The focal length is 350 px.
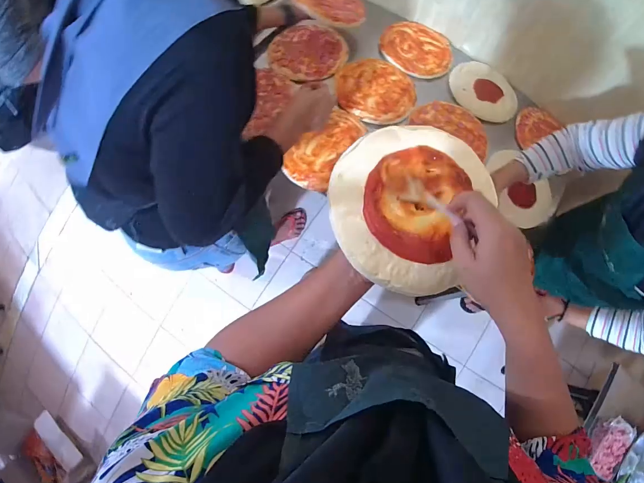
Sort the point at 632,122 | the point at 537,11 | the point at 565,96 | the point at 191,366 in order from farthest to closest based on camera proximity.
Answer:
the point at 565,96 > the point at 537,11 > the point at 632,122 > the point at 191,366

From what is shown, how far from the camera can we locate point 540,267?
83.7 cm

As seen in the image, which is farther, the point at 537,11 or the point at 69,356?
the point at 69,356

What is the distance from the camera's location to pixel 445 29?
78.8 cm

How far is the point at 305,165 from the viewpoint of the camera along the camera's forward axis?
718 millimetres

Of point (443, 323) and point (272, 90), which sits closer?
point (272, 90)

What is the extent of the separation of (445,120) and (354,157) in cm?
51.1

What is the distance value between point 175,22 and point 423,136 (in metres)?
0.287

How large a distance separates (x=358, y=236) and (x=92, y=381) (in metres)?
1.577

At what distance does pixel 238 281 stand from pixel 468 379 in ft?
3.502

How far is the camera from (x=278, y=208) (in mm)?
1450

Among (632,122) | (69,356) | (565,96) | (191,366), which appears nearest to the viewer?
(191,366)

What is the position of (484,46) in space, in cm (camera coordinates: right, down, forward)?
(42.4, -53.9, 74.5)

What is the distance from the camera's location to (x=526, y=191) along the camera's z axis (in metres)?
0.722

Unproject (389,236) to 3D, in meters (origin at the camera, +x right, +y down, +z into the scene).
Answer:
(0.069, -0.005, 0.348)

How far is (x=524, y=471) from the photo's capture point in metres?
0.188

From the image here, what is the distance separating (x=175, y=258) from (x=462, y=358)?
3.967 ft

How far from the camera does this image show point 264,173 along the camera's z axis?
46.3cm

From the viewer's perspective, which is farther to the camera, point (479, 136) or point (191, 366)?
point (479, 136)

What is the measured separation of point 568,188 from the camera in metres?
0.801

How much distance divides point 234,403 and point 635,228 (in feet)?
2.072

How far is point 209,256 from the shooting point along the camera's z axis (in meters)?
0.621

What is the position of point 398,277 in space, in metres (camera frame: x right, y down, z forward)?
(0.080, 0.037, 0.354)
